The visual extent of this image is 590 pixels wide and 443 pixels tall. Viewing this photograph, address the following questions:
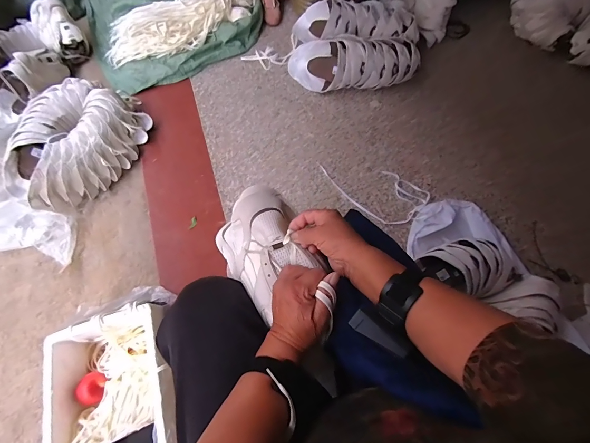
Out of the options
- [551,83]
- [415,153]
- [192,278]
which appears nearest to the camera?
[192,278]

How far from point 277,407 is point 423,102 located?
1.16 meters

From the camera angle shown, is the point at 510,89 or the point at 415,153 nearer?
the point at 415,153

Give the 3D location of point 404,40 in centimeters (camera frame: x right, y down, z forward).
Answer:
(38.6, -64.0, 111.5)

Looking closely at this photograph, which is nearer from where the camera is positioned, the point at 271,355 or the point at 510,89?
the point at 271,355

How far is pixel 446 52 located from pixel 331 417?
1439 millimetres

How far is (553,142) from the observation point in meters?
1.05

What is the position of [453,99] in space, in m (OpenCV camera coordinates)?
(0.603, -0.464, 1.209)

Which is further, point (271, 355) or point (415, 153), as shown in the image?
point (415, 153)

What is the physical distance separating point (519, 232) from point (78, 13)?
1.82 m

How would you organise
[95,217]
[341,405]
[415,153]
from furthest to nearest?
1. [415,153]
2. [95,217]
3. [341,405]

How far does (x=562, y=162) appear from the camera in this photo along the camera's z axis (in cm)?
101.4

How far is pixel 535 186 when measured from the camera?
103.5 centimetres

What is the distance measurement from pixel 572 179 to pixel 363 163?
0.64m

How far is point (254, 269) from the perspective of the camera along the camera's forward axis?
1.476ft

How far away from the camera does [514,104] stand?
3.764ft

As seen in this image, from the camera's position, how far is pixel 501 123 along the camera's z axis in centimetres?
112.2

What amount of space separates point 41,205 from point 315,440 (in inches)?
38.61

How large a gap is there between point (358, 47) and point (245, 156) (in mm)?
530

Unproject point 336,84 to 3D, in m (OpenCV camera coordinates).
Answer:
(0.145, -0.488, 1.116)

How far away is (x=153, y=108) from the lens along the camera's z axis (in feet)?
3.55

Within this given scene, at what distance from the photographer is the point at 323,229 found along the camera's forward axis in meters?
0.41

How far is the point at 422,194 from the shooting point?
3.216 ft
